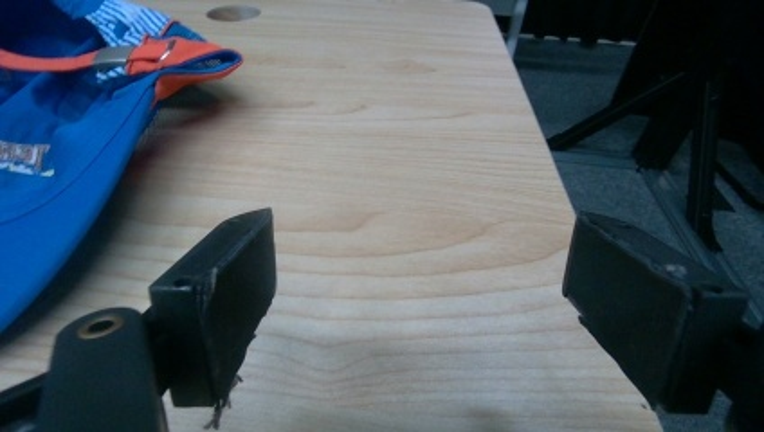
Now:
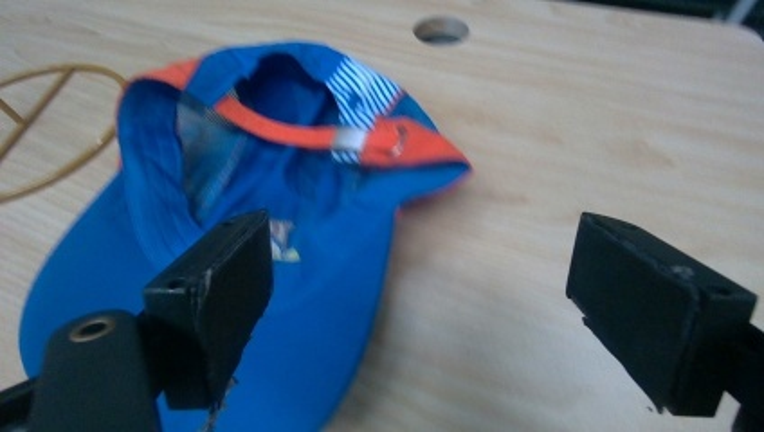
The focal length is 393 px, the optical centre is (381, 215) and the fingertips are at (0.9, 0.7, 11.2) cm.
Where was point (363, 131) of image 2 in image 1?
[129, 49]
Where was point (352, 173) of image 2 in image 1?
[122, 90]
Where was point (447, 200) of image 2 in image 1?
[237, 112]
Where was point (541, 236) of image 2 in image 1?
[329, 123]
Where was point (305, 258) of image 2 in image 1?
[58, 170]
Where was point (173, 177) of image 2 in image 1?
out of view
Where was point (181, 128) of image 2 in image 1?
out of view
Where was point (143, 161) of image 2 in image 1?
out of view
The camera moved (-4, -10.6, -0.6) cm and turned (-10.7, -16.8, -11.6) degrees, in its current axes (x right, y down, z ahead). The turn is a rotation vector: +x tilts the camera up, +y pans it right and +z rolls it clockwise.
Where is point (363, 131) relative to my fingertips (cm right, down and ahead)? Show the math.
Same point in image 1: (129, 49)
Lens distortion: small
Without the rotation = (129, 49) rotated by (10.7, 16.8, 11.6) degrees = (294, -55)
Parallax in y = -55 - 131 = -186 px
Pixels from centre = -55 - 215 = -270 px
Depth = (focal length * move down - pixels from centre * move ahead) / parallax = (393 * (-10.6) - (-270) * (-0.6)) / (-186) = (-4165.8 - 162) / (-186) = -4327.8 / (-186) = 23.3 cm
Right of the camera = (x - centre x) * depth / focal length = (363 - 381) * 23.3 / 393 = -1.1 cm
Down from the camera = (y - centre y) * depth / focal length = (131 - 215) * 23.3 / 393 = -5.0 cm
Offset = (right, down, depth) - fingertips = (-1.1, -5.0, 23.3) - (0.9, 0.7, 11.2) = (-2.0, -5.7, 12.1) cm
Between the fingers? no
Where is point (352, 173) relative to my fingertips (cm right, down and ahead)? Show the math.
Same point in image 1: (122, 90)
Lens distortion: small
Without the rotation = (122, 90) rotated by (10.7, 16.8, 11.6) degrees = (284, -12)
Parallax in y = -12 - 173 = -185 px
Pixels from centre = -12 - 215 = -227 px
Depth = (focal length * move down - pixels from centre * move ahead) / parallax = (393 * (-10.6) - (-227) * (-0.6)) / (-185) = (-4165.8 - 136.2) / (-185) = -4302 / (-185) = 23.3 cm
Right of the camera = (x - centre x) * depth / focal length = (352 - 381) * 23.3 / 393 = -1.7 cm
Down from the camera = (y - centre y) * depth / focal length = (173 - 215) * 23.3 / 393 = -2.5 cm
Offset = (right, down, depth) - fingertips = (-1.7, -2.5, 23.3) - (0.9, 0.7, 11.2) = (-2.6, -3.2, 12.1) cm
Between the fingers? no
